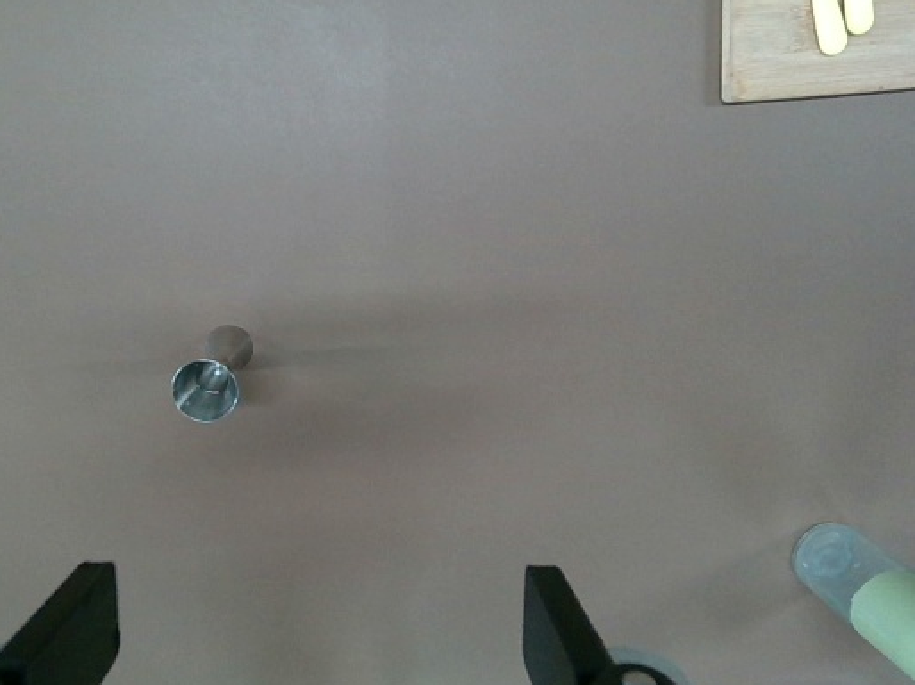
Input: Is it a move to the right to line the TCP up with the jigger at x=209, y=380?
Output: no
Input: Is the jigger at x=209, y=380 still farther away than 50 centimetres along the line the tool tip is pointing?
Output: no
